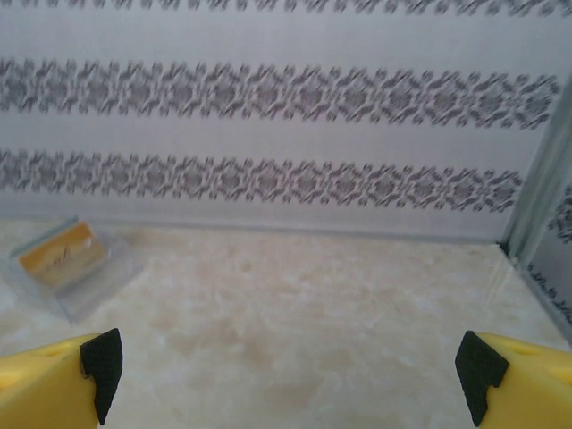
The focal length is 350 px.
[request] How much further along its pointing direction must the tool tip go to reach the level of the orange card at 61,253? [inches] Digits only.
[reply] 11.2
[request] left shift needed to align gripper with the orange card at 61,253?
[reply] Yes.
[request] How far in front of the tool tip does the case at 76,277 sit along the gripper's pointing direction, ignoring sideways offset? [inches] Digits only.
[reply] 11.2
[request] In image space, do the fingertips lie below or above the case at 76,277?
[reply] Below.
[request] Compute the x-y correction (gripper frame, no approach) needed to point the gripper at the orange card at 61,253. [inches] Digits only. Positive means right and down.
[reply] [-10.5, 5.7]
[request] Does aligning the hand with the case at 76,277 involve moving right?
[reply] No.
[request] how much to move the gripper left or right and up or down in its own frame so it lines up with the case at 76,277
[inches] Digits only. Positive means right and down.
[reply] [-10.1, 7.0]
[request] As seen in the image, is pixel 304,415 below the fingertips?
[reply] Yes.
